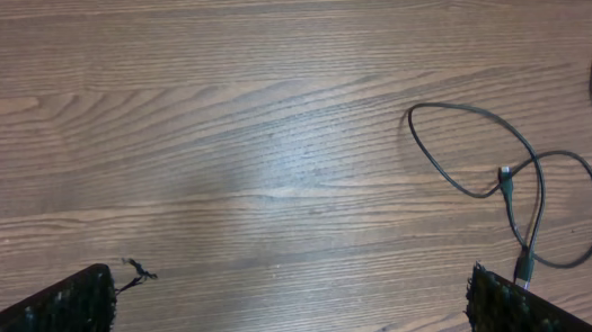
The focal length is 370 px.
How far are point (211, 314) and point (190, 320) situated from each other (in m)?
0.02

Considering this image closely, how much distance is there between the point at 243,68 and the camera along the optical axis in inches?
16.28

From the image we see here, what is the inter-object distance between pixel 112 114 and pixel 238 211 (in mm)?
171

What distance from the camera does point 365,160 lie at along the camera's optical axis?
422 mm

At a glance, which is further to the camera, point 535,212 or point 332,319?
point 535,212

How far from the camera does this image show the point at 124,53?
1.309 ft

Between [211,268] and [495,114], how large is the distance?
38.1 cm

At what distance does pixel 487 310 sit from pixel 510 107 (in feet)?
1.44

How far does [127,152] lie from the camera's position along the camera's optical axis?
0.39 metres

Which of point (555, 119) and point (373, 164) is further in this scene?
point (555, 119)

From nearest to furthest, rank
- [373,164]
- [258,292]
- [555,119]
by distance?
[258,292] → [373,164] → [555,119]

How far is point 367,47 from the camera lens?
0.43 m

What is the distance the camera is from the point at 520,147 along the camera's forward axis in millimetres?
447

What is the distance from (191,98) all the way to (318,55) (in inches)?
6.06

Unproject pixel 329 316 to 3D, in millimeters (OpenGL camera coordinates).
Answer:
(37, -165, -403)

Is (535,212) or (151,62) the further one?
(535,212)

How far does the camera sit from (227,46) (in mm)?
413

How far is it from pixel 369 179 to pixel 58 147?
33.8cm

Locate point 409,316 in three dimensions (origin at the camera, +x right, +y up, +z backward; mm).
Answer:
(128, -169, -413)

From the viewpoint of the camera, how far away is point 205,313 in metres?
0.39

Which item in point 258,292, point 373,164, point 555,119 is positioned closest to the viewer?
point 258,292

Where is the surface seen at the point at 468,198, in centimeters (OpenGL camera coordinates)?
(20.4, -3.9, -43.3)

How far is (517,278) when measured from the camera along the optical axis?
17.05 inches
